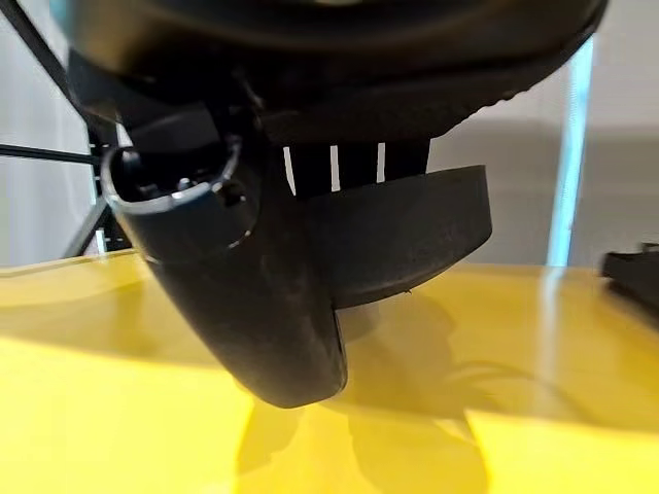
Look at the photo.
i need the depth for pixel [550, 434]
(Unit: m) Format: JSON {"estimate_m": 0.115}
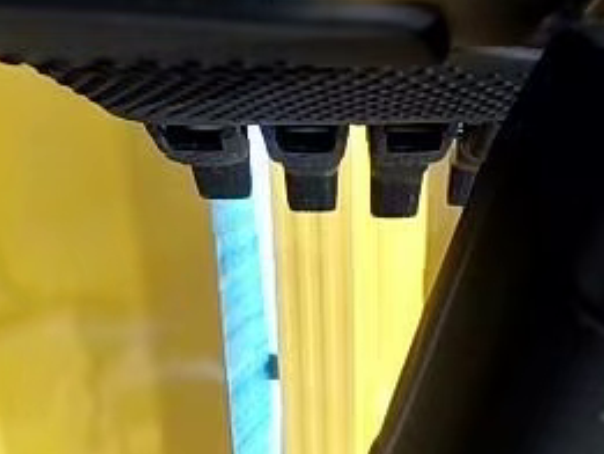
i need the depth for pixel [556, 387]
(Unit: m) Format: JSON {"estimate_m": 0.054}
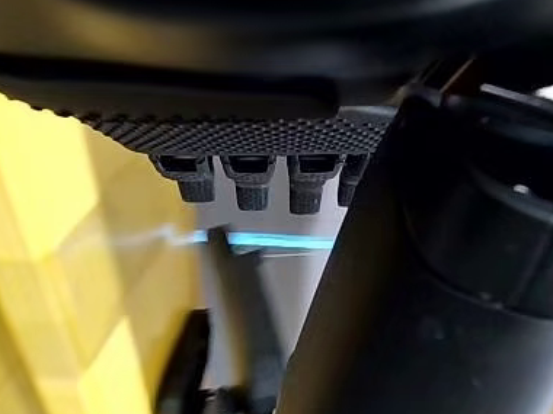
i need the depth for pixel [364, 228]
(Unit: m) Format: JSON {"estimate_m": 0.061}
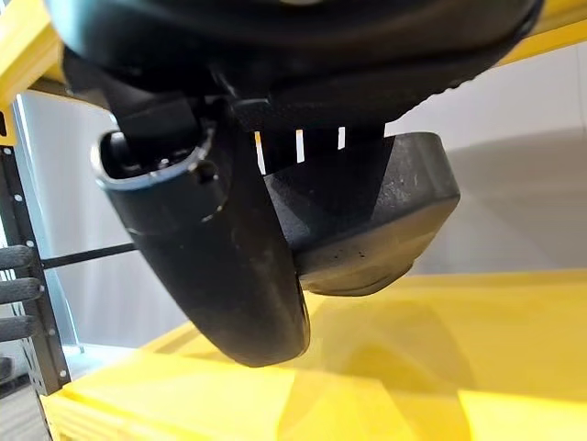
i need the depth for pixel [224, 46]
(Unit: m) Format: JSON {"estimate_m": 0.047}
